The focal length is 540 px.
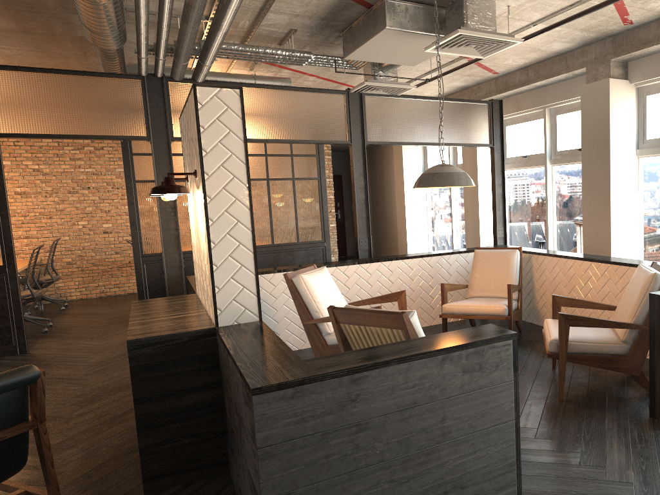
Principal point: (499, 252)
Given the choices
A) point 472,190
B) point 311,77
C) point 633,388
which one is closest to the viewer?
point 633,388

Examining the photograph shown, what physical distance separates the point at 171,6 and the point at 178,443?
8.63 ft

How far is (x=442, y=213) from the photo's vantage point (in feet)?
33.8

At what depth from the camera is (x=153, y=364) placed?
9.10ft

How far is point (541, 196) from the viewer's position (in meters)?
7.69

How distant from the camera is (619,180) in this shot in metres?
5.93

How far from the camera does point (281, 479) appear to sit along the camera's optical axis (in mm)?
2023

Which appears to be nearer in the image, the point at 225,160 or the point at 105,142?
the point at 225,160

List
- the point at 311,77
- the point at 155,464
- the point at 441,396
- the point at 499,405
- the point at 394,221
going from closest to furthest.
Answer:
the point at 441,396 < the point at 499,405 < the point at 155,464 < the point at 311,77 < the point at 394,221

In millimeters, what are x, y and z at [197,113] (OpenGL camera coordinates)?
(-1575, 727, -2787)

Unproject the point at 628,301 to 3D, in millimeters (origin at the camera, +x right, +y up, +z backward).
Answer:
(975, -373, -4079)

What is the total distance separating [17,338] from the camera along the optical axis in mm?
5554

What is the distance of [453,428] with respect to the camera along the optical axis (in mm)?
2423

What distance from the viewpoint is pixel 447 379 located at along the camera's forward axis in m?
2.39

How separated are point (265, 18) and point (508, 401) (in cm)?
412

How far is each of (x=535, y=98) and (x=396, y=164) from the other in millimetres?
4247

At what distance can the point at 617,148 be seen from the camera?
5.87m

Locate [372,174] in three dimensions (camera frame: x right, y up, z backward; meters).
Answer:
(-3.06, 1.86, -12.82)

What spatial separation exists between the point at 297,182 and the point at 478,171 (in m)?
2.61

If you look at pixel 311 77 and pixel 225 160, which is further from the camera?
pixel 311 77

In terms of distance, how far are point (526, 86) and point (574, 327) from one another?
4.05 m

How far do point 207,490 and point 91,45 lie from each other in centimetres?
489

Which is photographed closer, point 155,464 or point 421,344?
point 421,344
